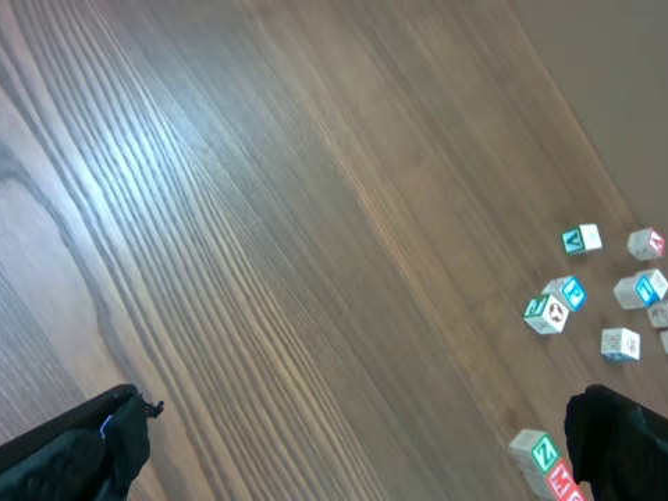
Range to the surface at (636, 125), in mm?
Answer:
about 552 millimeters
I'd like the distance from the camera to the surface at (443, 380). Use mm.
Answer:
about 426 millimeters
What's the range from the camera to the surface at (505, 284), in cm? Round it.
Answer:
about 49 centimeters
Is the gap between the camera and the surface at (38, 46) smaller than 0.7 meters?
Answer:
yes
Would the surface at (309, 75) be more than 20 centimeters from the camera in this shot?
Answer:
yes
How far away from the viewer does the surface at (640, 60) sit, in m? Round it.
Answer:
about 0.51 meters
